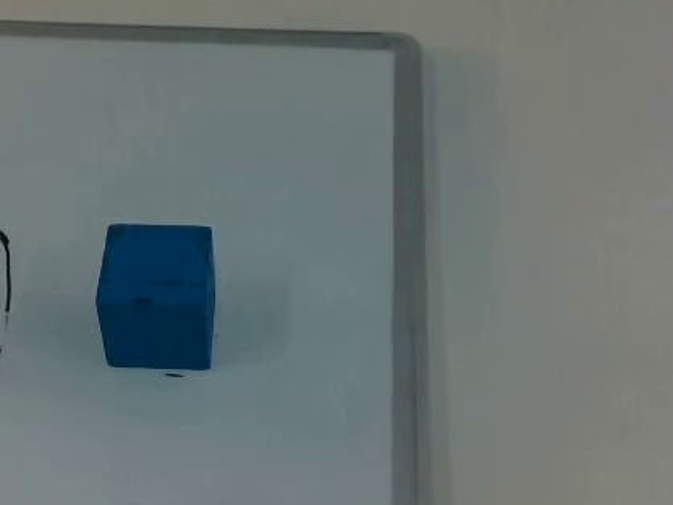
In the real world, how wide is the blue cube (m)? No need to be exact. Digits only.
0.05
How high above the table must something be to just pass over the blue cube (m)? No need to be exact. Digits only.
0.06
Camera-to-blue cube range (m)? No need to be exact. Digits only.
0.42
